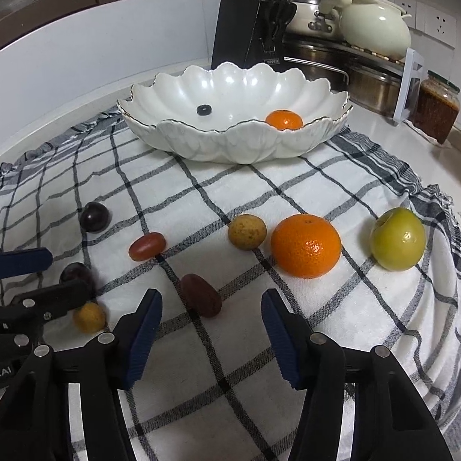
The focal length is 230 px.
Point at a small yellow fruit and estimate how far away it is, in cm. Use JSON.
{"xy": [88, 317], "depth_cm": 12.7}
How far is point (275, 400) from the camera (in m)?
0.101
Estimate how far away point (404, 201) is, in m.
0.166
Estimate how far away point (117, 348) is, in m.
0.071
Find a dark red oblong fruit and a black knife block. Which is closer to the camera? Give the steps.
Dark red oblong fruit: at (198, 292), depth ≈ 13.7 cm
Black knife block: at (240, 41), depth ≈ 31.9 cm
Comparison: 13.7 < 31.9
Answer: dark red oblong fruit
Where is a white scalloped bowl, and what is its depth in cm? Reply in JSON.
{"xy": [161, 114], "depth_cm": 29.4}
